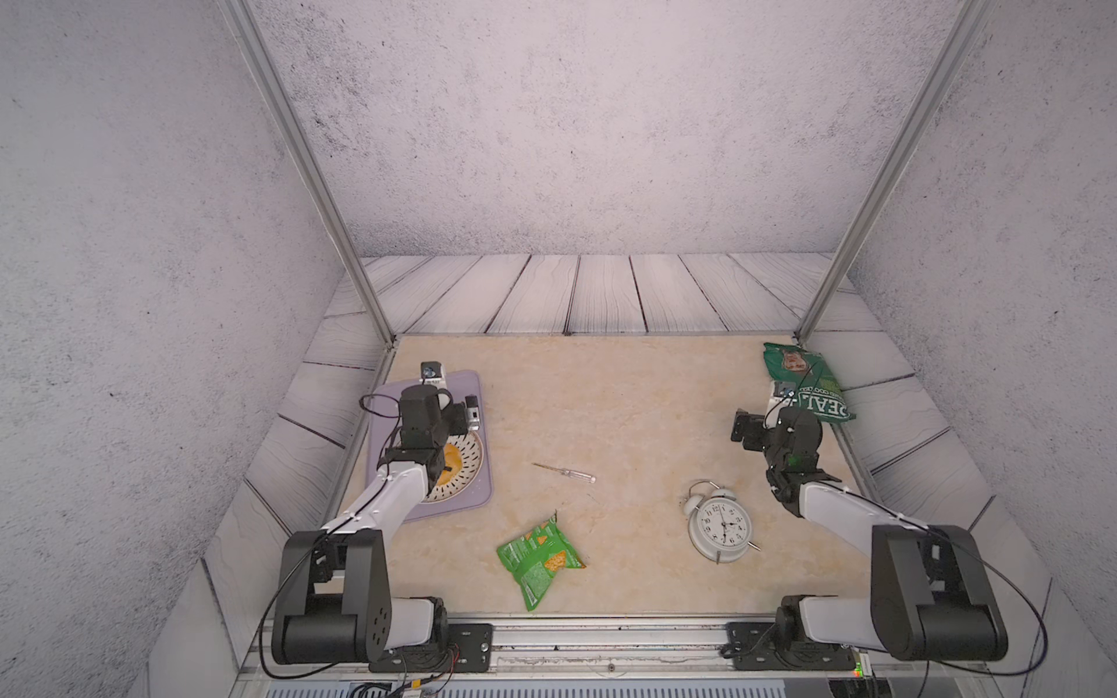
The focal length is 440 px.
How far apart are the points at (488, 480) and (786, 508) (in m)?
0.577
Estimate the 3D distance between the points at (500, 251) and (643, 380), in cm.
48.2
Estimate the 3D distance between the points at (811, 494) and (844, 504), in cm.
6.7
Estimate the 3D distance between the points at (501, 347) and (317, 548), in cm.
80.7
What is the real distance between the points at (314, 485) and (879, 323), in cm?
127.5
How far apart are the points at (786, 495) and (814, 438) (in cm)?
10.0
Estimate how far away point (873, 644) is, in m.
0.499
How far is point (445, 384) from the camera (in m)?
0.809
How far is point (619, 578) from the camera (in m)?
0.827
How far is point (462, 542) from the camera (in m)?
0.866
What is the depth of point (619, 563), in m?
0.840
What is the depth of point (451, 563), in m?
0.846
